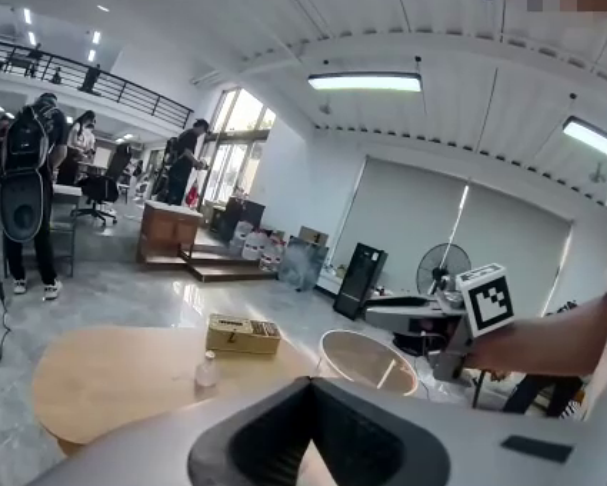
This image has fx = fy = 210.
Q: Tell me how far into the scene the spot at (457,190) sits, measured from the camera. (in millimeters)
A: 2978 millimeters
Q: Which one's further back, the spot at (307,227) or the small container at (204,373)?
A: the spot at (307,227)
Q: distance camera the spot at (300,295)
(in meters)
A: 3.293 meters
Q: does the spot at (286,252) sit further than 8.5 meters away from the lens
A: no
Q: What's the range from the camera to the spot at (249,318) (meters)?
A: 2.093 meters
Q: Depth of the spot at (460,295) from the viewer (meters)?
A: 0.237 meters
